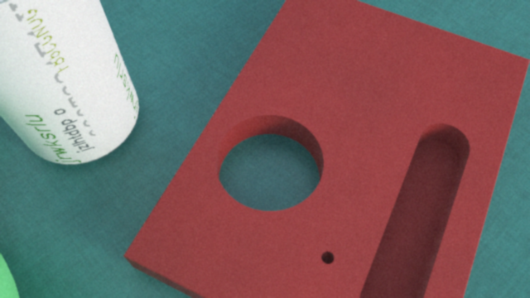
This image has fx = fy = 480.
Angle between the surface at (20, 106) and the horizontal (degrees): 90 deg
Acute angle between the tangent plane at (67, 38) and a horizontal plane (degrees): 90 deg
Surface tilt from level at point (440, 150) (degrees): 0 deg
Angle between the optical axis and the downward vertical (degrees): 29 deg
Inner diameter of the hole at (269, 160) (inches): 2 inches
